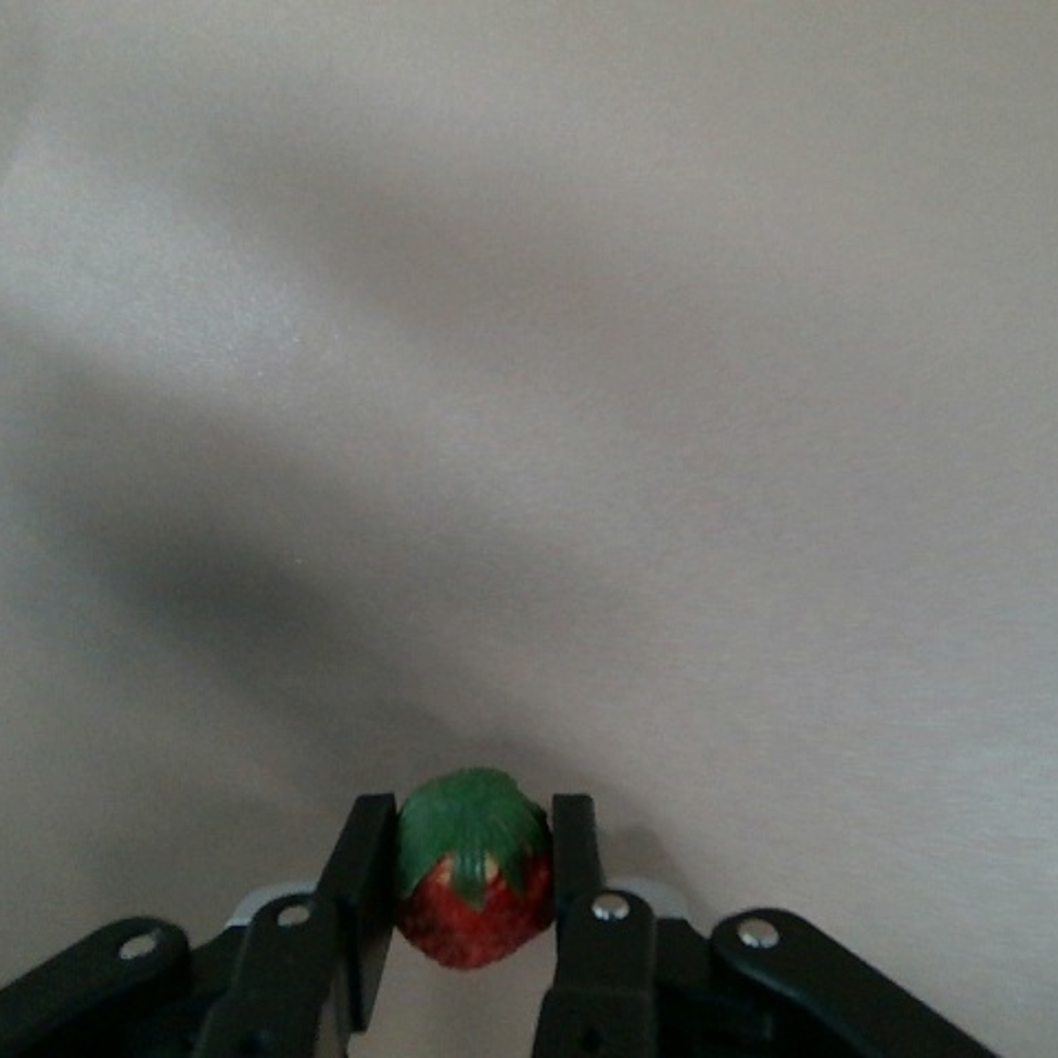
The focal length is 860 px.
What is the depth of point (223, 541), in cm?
20.6
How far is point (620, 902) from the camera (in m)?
0.118
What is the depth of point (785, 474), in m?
0.185
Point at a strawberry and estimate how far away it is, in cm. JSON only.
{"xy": [472, 838], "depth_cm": 13.7}
